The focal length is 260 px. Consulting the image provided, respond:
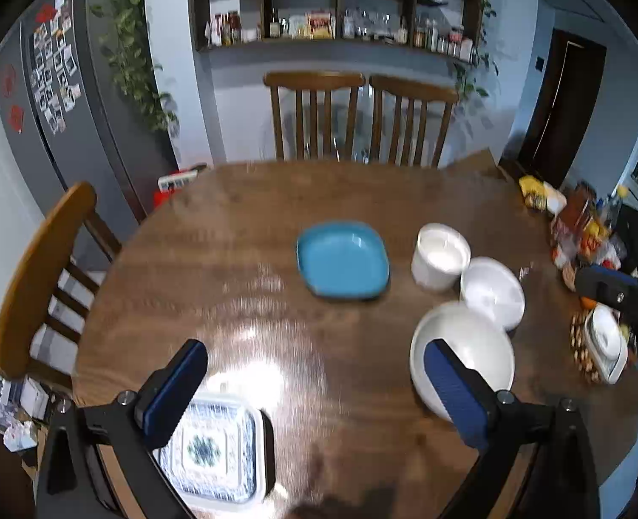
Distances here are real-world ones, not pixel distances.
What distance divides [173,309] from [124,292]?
11.2 cm

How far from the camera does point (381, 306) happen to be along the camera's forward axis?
1.081ft

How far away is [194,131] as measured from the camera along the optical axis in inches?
40.90

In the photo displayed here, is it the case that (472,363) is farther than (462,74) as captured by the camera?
No

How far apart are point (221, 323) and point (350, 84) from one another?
991mm

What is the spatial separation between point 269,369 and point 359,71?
1219 millimetres

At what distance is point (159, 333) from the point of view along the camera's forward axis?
0.29 meters

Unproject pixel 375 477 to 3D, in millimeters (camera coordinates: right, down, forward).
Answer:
(58, 222, 194)

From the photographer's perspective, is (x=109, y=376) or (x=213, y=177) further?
(x=213, y=177)

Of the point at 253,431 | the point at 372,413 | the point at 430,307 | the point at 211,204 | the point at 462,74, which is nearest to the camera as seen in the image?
the point at 253,431

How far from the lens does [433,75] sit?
91.7 centimetres

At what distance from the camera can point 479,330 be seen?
266mm

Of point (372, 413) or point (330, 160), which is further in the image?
point (330, 160)

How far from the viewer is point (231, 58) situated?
2.951 feet

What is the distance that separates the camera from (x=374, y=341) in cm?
29.8

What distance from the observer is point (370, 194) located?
48.7 cm

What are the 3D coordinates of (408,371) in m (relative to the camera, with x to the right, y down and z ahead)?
(0.104, 0.129, 0.273)

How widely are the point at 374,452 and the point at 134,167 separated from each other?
1229 mm

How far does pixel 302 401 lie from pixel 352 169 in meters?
0.46

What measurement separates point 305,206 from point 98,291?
407 mm

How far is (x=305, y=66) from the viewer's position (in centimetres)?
95.0

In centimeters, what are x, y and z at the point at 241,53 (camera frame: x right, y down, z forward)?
(-35.1, -94.4, 88.3)

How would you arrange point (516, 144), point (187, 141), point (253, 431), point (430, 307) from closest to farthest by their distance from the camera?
point (253, 431), point (430, 307), point (187, 141), point (516, 144)
